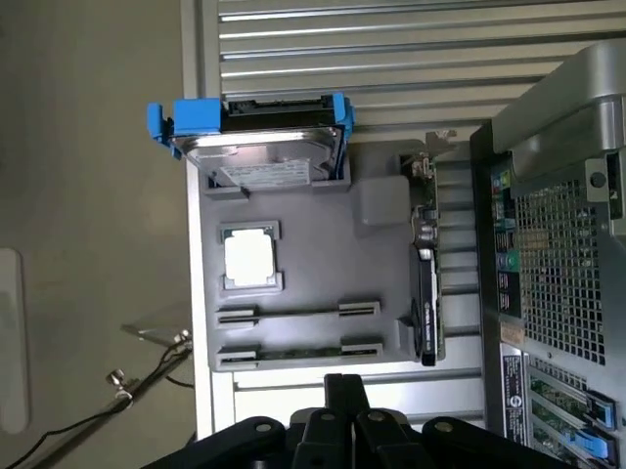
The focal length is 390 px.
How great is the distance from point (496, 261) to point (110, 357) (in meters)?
1.245

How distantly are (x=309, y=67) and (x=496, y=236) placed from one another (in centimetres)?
24.0

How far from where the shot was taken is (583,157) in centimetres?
22.3

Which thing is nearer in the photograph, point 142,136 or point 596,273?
point 596,273

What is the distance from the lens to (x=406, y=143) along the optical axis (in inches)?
14.45

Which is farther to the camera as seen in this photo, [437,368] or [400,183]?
[437,368]

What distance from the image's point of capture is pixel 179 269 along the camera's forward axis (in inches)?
48.36

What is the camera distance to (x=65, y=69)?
1.291 m

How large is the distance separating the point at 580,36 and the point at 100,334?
1.367 metres

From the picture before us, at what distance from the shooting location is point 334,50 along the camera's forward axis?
0.380m

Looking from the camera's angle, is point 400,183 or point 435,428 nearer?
point 435,428

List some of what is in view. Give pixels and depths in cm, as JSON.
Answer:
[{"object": "processor chip", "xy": [249, 260], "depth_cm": 34.7}, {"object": "slatted worktop", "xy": [392, 59], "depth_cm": 37.8}, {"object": "ram", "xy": [299, 350], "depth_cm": 35.5}, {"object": "hard drive", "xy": [264, 147], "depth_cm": 22.9}, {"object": "grey tray", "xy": [314, 254], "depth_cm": 35.9}]

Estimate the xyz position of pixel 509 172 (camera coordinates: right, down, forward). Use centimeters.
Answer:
(16.3, -5.5, 31.7)

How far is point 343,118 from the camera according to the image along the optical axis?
0.207m

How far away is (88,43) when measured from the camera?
129.4 centimetres

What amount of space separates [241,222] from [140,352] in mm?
1056

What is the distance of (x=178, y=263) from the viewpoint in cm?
123.0

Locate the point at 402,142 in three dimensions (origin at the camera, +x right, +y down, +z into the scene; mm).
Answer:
(86, -92, 367)
